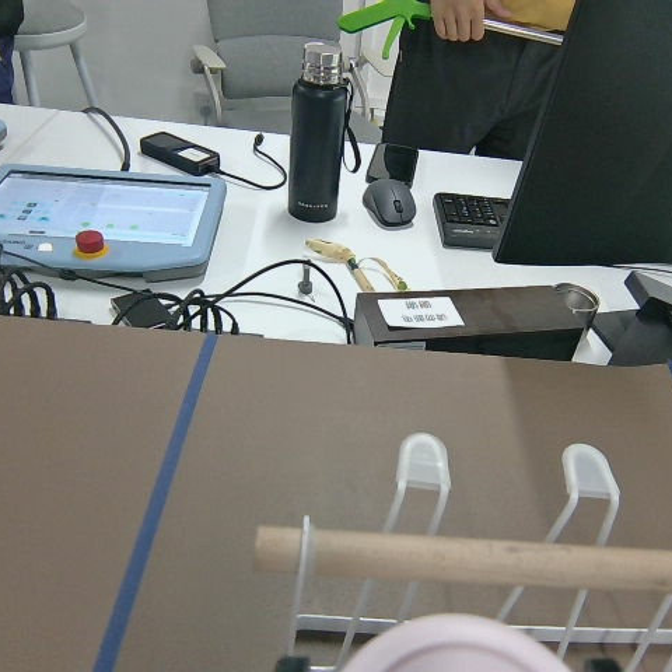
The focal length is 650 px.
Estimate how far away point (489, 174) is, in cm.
112.5
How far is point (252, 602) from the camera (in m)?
0.359
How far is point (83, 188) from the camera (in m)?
0.844
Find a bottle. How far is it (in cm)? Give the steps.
Location: (319, 91)
Endpoints: (308, 220), (324, 44)
Size in pixels = sqrt((324 - 308)^2 + (220 - 44)^2) = 177 px
Actual size ≈ 22.7 cm
Depth = focal length * actual size / size in pixels = 650 * 22.7 / 177 = 83.4 cm
